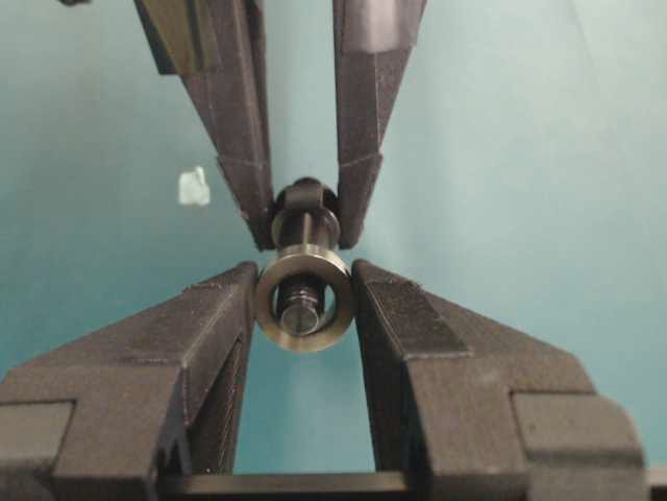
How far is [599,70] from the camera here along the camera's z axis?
0.316 m

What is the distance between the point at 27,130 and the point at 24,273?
66mm

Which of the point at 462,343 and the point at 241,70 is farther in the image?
the point at 241,70

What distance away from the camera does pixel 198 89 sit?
0.118m

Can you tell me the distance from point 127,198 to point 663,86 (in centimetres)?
25.3

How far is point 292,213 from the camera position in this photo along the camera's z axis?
5.13 inches

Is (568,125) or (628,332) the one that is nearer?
(628,332)

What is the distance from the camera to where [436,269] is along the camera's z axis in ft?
0.852

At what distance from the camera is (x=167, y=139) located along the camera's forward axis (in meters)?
0.278

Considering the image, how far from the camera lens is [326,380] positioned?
235 mm

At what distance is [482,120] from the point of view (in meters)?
0.296

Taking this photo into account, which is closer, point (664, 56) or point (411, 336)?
point (411, 336)

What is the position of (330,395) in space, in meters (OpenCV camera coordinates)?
(0.003, 0.052, 0.232)

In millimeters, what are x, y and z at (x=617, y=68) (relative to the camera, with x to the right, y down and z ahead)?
(143, -86, 318)

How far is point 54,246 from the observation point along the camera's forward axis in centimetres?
25.1

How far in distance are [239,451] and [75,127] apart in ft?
0.493

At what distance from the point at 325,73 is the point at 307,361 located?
135mm
